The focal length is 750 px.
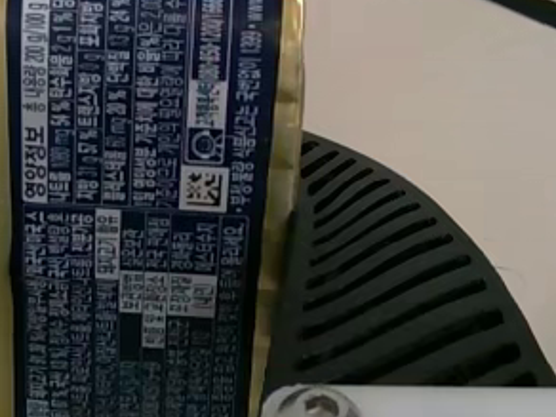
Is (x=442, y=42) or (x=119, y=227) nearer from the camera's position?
(x=119, y=227)

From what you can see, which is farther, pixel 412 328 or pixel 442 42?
pixel 442 42

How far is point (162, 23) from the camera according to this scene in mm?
96

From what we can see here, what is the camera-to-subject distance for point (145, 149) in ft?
0.329

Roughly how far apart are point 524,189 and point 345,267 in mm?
328

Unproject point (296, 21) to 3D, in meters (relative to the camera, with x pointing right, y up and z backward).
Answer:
(0.002, 0.025, -0.099)

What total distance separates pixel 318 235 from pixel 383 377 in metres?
0.026

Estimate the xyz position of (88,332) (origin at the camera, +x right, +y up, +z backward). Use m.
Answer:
(-0.028, -0.018, -0.109)

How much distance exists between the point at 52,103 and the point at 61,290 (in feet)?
0.090

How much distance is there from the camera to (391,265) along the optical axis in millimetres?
101

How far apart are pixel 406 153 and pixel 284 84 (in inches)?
12.96

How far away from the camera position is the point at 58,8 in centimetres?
9.4

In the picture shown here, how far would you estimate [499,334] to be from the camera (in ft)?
0.296

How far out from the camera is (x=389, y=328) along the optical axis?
3.59 inches

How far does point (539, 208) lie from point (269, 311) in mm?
317

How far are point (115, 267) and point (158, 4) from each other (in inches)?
1.48

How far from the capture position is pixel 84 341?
0.358 feet

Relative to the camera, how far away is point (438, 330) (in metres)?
0.090

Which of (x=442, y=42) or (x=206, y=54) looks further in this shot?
(x=442, y=42)

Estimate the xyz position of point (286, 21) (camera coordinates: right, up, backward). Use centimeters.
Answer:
(0.1, 2.5, -9.8)

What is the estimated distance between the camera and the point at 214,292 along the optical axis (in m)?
0.109
